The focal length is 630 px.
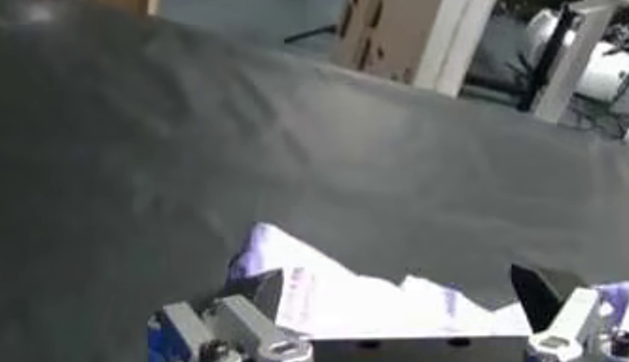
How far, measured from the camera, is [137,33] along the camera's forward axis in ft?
1.850

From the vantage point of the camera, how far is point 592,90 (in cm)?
281.7

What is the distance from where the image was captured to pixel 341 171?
1.577 ft

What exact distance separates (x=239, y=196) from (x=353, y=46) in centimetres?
141.9

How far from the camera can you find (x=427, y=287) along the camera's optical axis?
0.353 meters

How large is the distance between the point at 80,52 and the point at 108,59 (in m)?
0.023

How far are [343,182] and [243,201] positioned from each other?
0.084m

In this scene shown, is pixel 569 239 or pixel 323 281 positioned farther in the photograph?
pixel 569 239

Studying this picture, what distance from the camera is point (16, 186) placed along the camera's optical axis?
0.383m

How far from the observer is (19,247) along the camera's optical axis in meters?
0.349

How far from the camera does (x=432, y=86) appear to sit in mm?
1317

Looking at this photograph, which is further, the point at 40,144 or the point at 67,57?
the point at 67,57

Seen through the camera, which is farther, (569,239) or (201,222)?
(569,239)

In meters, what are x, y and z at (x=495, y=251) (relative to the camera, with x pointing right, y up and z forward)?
(0.134, -0.052, 0.455)

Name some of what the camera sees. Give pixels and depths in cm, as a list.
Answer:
- shirt (360, 306): 31.0 cm

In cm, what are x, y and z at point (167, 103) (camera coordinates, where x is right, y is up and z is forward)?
(-11.2, 6.1, 49.0)

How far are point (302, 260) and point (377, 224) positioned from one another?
0.441ft

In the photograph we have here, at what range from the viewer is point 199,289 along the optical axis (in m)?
0.359
